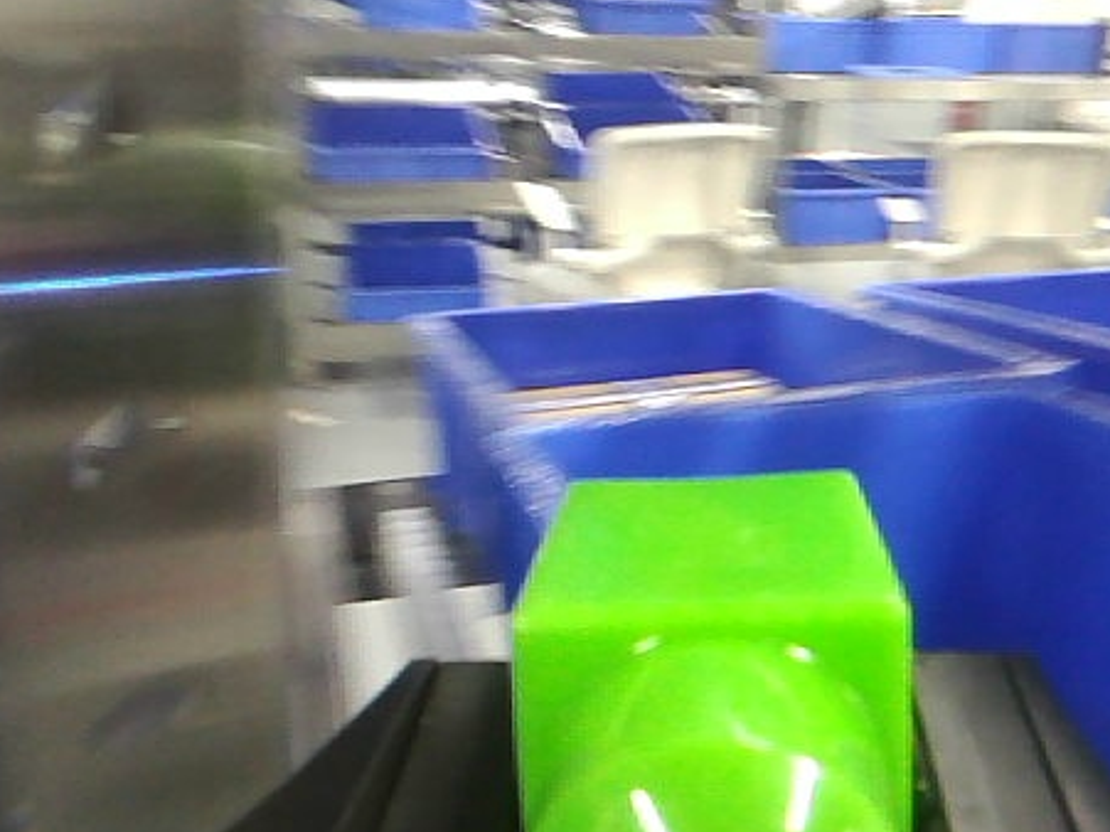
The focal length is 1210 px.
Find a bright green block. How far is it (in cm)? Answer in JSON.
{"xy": [712, 668], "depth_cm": 9.1}
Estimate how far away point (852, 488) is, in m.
0.12
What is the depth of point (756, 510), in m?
0.11
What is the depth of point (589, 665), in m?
0.09
